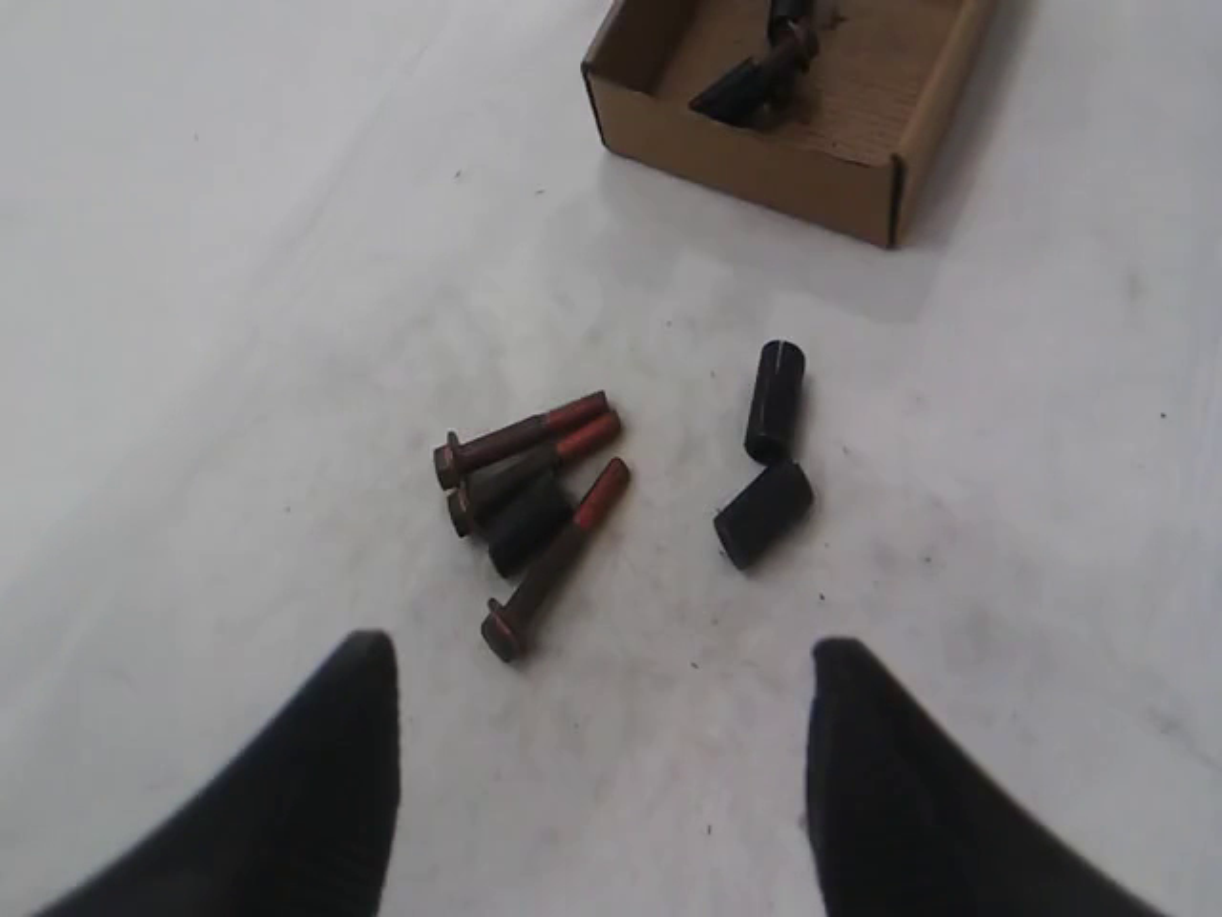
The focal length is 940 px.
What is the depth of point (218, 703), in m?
0.326
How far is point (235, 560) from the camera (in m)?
0.356
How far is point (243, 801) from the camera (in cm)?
8.3
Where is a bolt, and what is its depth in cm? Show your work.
Pixel: (506, 629)
Opposite edges: (494, 650), (602, 472)
Apparent span = √((602 − 494)² + (650 − 472)²) = 208 px
Actual span ≈ 7.0 cm
Depth = focal length × actual span ÷ apparent span = 940 × 7.0 ÷ 208 = 31.6 cm
